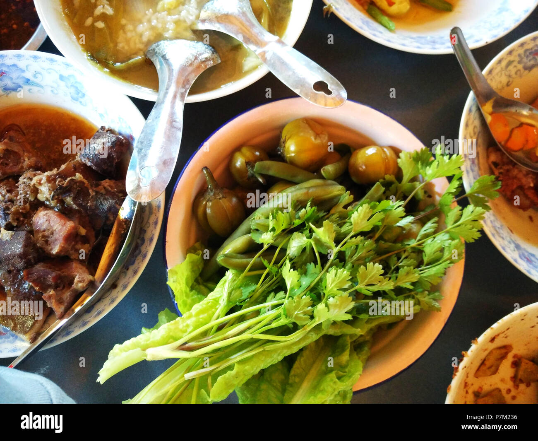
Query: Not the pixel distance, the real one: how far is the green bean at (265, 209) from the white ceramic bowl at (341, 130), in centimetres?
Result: They're about 9.1 centimetres apart.
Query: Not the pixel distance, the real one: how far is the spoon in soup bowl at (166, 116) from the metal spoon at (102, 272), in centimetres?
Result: They're about 12.0 centimetres apart.
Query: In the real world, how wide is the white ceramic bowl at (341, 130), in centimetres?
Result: 21.5 centimetres or so.
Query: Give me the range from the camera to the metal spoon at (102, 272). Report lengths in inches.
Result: The camera is 14.7 inches from the metal spoon at (102, 272).
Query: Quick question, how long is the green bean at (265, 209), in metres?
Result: I'd guess 0.113 metres.
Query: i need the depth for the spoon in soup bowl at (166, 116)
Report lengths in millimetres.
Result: Estimated at 348 millimetres.
